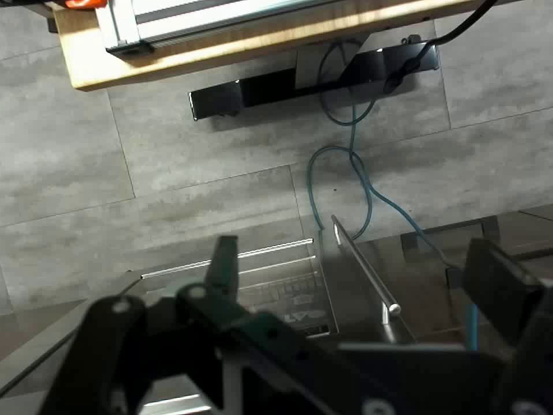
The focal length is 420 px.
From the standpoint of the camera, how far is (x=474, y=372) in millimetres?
90

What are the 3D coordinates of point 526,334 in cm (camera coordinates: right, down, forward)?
(5.5, 2.8, 9.3)

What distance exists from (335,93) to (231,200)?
1.365 ft

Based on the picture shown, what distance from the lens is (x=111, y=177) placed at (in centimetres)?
121.8

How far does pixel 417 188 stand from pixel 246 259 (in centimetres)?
52.8

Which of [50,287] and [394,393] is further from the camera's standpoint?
[50,287]

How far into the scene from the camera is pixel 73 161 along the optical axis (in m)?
1.218

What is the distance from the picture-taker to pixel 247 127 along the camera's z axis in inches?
46.73

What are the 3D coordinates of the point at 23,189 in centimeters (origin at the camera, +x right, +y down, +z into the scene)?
(-74.4, -5.3, 123.4)

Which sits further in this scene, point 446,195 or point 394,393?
point 446,195

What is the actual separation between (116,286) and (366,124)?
0.779 metres

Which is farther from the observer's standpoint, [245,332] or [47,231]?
[47,231]

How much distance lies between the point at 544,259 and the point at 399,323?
39.2cm

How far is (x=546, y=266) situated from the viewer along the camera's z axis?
28.21 inches

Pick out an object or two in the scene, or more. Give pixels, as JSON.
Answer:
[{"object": "metal bar handle", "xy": [366, 271]}]

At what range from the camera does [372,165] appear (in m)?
1.189

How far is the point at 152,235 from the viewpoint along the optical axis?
1233 mm

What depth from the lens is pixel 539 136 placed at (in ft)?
3.836
